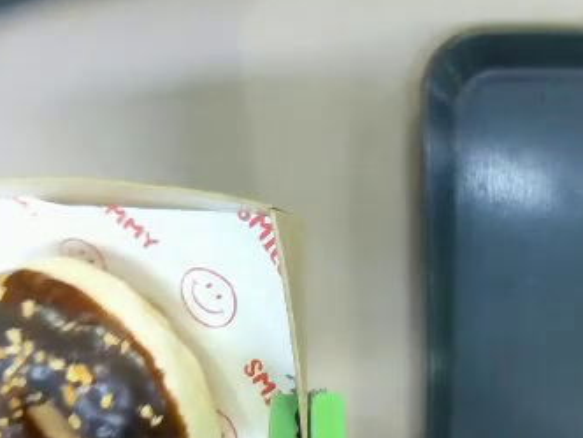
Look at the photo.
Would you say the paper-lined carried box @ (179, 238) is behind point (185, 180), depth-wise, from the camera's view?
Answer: no
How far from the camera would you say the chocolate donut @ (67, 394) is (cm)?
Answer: approximately 14.5 cm
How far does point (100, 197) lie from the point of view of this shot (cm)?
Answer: approximately 15.0 cm
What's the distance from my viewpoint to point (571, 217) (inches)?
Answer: approximately 12.4 in
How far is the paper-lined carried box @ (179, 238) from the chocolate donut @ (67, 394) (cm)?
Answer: approximately 4.8 cm
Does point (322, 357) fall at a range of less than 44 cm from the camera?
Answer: yes
